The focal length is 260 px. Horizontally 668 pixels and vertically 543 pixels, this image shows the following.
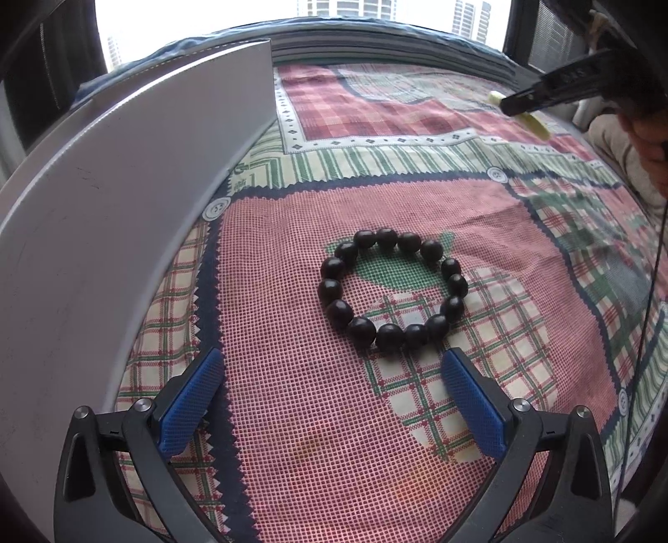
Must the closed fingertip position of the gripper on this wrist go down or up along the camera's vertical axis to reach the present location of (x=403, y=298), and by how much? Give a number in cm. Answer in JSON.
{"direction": "up", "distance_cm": 2.4}

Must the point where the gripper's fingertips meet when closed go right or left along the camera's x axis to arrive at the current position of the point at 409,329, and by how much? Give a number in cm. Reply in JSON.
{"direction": "right", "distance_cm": 3.4}

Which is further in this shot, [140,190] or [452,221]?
[452,221]

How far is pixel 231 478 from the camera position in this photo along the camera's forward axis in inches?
2.87

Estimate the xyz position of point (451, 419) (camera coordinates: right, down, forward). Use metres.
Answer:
(0.051, 0.060, 0.088)

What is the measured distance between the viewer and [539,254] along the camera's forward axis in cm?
13.6

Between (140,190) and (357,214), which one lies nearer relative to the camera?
(140,190)

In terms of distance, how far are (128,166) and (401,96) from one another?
1.147ft

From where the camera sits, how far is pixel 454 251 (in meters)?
0.140

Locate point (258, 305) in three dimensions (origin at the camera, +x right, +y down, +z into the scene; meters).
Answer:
(-0.035, 0.014, 0.120)

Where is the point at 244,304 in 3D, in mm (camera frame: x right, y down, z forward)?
(-43, 13, 120)

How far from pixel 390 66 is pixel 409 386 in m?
0.568

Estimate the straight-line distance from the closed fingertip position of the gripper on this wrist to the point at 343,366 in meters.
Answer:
0.027

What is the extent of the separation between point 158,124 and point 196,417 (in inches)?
5.33

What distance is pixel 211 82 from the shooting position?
0.118 m

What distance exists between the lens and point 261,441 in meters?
0.085

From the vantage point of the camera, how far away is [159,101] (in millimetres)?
85

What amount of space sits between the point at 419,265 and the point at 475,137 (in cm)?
20.7

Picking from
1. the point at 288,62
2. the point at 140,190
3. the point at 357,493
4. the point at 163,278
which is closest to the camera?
the point at 357,493

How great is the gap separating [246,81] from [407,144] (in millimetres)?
153

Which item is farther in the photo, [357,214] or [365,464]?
[357,214]

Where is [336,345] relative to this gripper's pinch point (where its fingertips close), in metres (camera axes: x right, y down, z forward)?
(0.002, -0.005, -0.020)

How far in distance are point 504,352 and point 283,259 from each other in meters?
0.125

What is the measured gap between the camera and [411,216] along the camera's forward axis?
6.03 inches

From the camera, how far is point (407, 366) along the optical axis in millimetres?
104

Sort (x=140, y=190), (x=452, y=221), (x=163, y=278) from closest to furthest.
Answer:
(x=140, y=190) < (x=163, y=278) < (x=452, y=221)

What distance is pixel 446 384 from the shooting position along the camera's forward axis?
0.095 meters
